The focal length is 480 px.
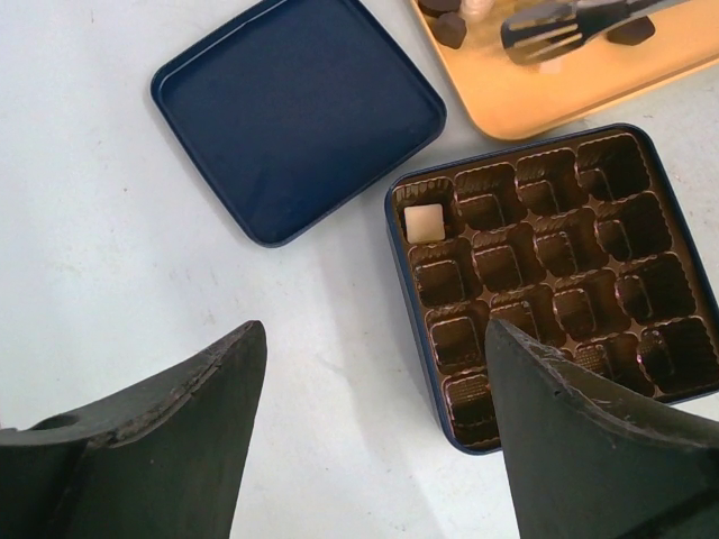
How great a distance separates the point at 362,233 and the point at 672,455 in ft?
1.068

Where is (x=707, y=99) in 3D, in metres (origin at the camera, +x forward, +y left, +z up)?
(0.373, -0.280, 0.137)

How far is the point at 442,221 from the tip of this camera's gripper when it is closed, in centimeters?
21.3

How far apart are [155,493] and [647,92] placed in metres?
0.440

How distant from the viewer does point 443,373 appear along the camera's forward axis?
0.330 metres

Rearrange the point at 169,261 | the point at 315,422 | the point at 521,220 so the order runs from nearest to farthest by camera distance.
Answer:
the point at 521,220 < the point at 315,422 < the point at 169,261

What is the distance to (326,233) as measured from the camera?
376 millimetres

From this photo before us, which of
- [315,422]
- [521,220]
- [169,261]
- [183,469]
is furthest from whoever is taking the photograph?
[169,261]

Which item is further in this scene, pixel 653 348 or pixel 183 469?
pixel 653 348

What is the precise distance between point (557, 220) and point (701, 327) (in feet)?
0.364

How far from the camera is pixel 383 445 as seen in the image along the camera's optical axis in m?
0.341

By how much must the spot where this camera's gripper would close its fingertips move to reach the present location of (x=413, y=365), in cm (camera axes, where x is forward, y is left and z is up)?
(20.1, -3.5, -5.2)

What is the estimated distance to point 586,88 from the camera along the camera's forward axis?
1.246 feet

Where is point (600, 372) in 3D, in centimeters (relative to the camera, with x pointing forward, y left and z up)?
(32.9, -16.9, -7.2)

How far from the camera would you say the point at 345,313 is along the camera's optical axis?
1.188 ft

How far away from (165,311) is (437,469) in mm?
232

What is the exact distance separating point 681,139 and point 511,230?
0.176 meters

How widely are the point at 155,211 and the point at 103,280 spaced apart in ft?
0.216

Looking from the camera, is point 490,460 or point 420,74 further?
point 420,74

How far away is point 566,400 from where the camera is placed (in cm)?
8.4

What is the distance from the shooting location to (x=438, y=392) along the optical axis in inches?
11.62

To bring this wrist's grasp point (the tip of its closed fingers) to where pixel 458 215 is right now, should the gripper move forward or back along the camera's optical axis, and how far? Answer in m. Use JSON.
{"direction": "forward", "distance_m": 0.180}

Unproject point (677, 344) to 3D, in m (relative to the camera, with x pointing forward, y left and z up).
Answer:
(0.310, -0.212, -0.050)

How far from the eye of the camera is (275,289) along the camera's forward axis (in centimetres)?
37.0

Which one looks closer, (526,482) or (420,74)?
(526,482)

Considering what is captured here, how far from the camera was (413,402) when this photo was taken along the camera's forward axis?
345 millimetres

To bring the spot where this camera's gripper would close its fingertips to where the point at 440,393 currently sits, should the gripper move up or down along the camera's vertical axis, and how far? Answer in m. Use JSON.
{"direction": "down", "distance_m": 0.058}
